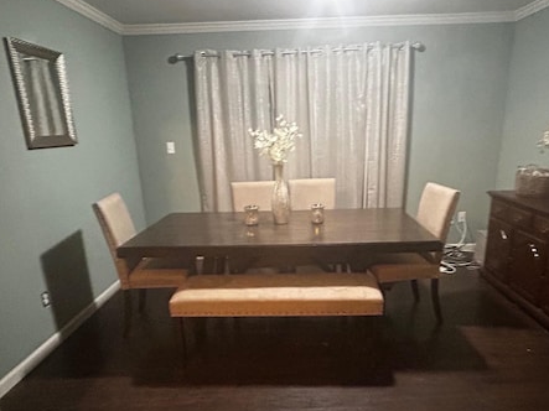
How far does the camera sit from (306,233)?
2.31m

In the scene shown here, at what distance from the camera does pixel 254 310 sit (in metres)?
2.08

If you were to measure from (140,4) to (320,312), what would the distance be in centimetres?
270

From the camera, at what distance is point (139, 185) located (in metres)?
4.05

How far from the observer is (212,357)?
91.0 inches

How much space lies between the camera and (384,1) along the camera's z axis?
3.12 meters

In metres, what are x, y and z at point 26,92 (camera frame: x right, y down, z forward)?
(-1.45, -0.66, 2.43)

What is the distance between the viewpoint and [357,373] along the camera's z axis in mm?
2061

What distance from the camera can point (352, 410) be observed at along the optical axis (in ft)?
5.81

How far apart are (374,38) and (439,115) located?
0.95 m

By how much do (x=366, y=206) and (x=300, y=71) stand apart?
1.44 m

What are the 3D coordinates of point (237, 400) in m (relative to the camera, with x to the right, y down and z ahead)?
(-0.19, 1.00, 1.90)

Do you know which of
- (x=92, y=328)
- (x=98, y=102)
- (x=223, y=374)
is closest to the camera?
(x=223, y=374)

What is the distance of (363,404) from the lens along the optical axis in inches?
71.3

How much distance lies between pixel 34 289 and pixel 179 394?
1142 millimetres

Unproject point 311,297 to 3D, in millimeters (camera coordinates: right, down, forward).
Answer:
(205, 506, 2046)

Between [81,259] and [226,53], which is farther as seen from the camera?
[226,53]

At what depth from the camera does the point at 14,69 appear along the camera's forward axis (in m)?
2.34

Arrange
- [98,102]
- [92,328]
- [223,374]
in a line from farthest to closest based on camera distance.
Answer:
[98,102]
[92,328]
[223,374]

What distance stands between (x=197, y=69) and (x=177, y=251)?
2189mm

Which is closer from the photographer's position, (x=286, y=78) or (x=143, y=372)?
(x=143, y=372)

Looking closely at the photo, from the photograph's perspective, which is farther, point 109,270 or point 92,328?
point 109,270

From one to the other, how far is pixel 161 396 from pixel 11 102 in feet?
6.07
